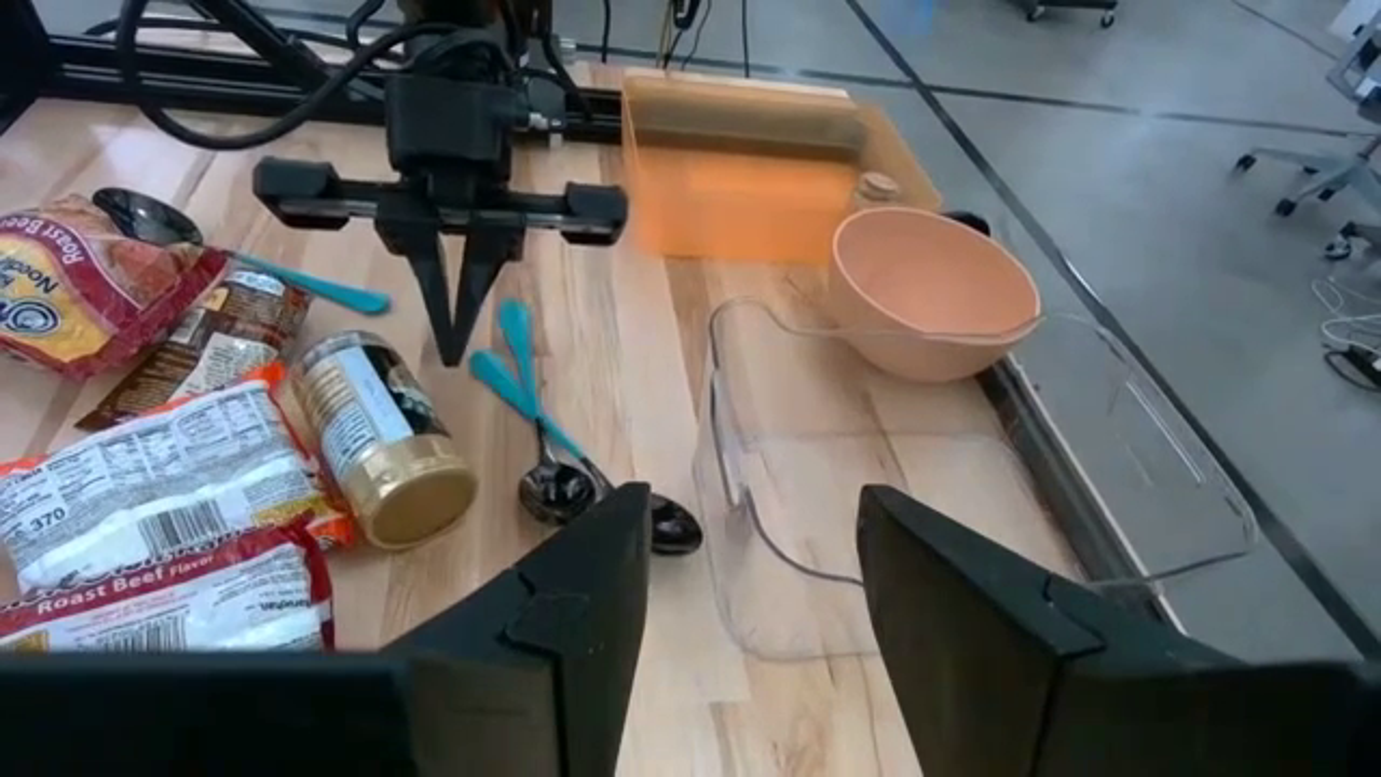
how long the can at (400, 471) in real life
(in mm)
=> Best guess, 118 millimeters.
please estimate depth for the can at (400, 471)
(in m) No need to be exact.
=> The camera is 0.33 meters from the can at (400, 471).
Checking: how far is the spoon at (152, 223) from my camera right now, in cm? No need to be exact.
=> Approximately 45 centimeters.
